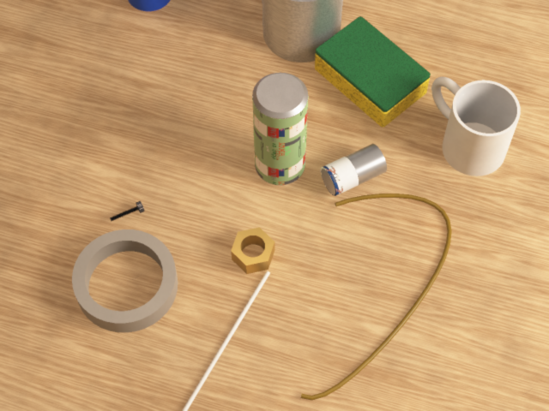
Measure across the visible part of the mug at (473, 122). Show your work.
Physical span ~ 9.9 cm
Edge pixels: (470, 174), (477, 80)
Span in pixels = sqrt((477 - 470)**2 + (174 - 80)**2) = 94 px
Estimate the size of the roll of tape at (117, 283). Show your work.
Physical span ~ 9.9 cm
Edge pixels: (76, 297), (174, 264)
Span in pixels = sqrt((174 - 76)**2 + (297 - 264)**2) = 103 px
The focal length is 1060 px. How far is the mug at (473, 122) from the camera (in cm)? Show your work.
Distance from the camera = focal length * physical span / span in pixels = 1060 * 9.9 / 94 = 111.6 cm
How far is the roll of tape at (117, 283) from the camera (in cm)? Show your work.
Distance from the camera = focal length * physical span / span in pixels = 1060 * 9.9 / 103 = 101.9 cm
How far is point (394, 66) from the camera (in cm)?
114.2
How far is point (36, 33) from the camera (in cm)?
120.9
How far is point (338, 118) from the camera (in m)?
1.152
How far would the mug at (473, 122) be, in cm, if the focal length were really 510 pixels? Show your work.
Distance from the camera = focal length * physical span / span in pixels = 510 * 9.9 / 94 = 53.7 cm
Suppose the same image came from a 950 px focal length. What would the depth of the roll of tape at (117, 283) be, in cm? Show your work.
Distance from the camera = focal length * physical span / span in pixels = 950 * 9.9 / 103 = 91.3 cm
